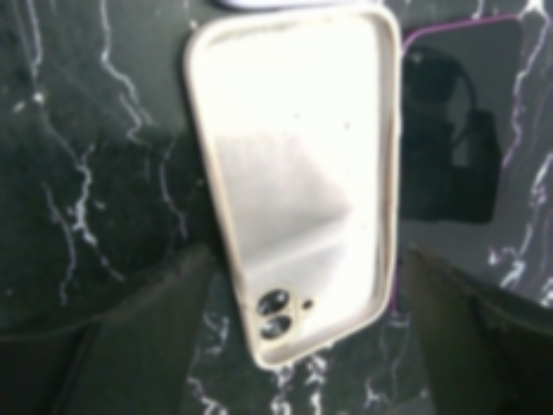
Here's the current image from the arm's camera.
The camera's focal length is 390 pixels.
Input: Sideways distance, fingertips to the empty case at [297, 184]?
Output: I'd say 0.3 cm left.
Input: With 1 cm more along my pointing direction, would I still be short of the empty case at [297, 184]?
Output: Yes
